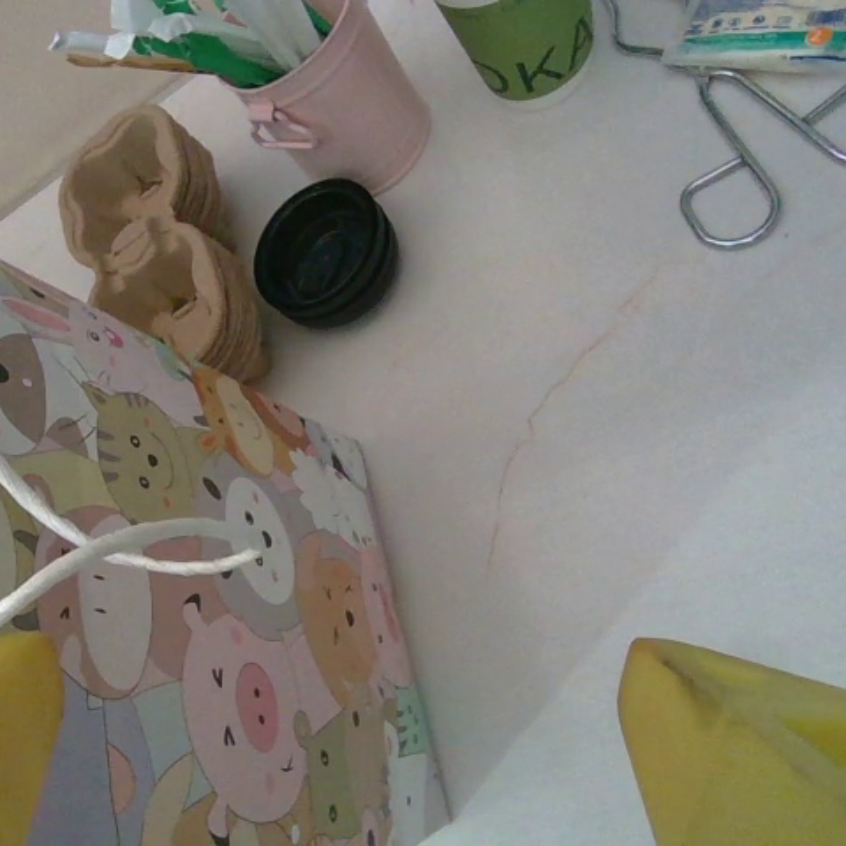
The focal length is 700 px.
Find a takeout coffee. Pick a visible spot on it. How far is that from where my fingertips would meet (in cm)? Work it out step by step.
Where the fingertips would meet: at (341, 670), depth ~ 9.4 cm
Takeout coffee: at (522, 43), depth ~ 36.6 cm
Ahead = object depth - fingertip depth = 36.6 - 9.4 = 27.2 cm
Right of the fingertips ~ 10.1 cm
Down from the fingertips ~ -23.6 cm
Straight-line distance = sqrt(ahead**2 + right**2 + down**2) = sqrt(27.2**2 + 10.1**2 + (-23.6)**2) = 37.4 cm
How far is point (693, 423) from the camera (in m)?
0.328
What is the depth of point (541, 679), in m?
0.329
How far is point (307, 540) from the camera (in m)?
0.292
